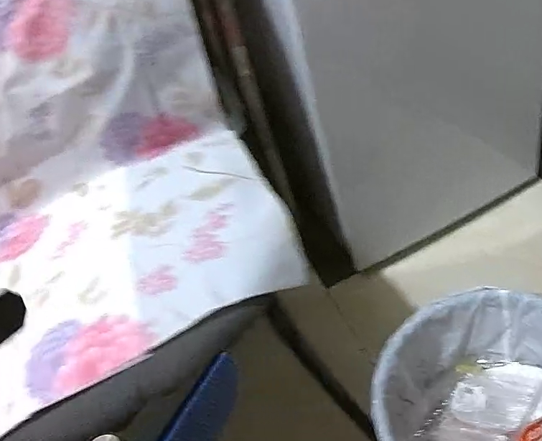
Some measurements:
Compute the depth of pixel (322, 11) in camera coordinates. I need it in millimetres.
Roughly 554 mm from the viewpoint.

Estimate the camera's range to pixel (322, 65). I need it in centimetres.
60.4 cm or so.

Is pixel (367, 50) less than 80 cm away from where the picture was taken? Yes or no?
yes

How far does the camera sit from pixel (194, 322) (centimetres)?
Roughly 33.6 cm.

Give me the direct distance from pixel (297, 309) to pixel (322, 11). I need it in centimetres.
57.7 cm or so.

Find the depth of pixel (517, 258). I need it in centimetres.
Depth: 80.1 cm.

